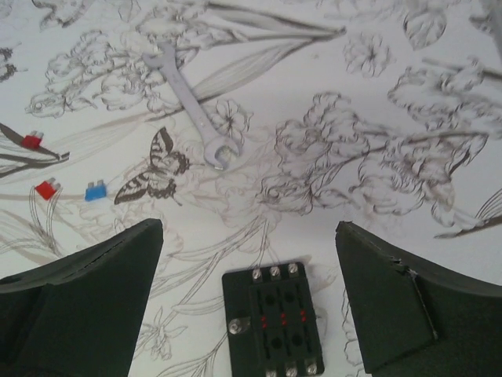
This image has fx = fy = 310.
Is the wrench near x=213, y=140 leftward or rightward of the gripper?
left
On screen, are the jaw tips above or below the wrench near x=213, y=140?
below
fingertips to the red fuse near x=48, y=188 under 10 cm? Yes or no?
no
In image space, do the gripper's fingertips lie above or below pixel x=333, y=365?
above
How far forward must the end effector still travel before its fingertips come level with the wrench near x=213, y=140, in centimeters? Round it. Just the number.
15
